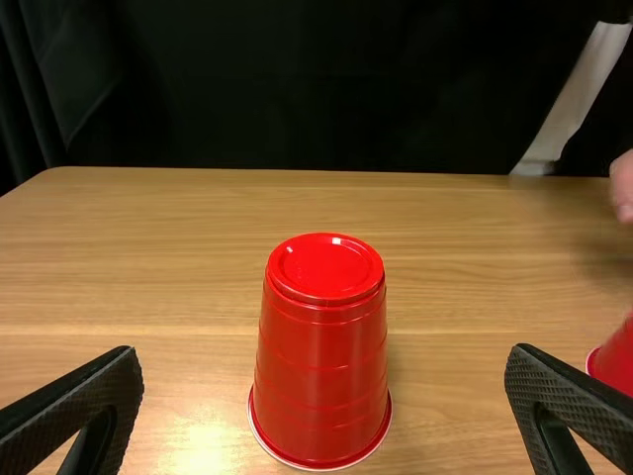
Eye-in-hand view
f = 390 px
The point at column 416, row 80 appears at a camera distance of 0.585 meters.
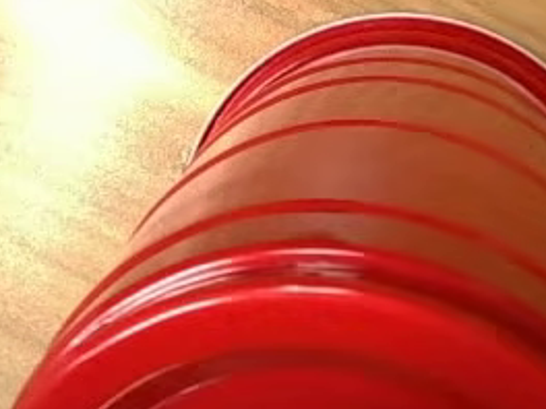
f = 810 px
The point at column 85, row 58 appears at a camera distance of 0.181 meters.
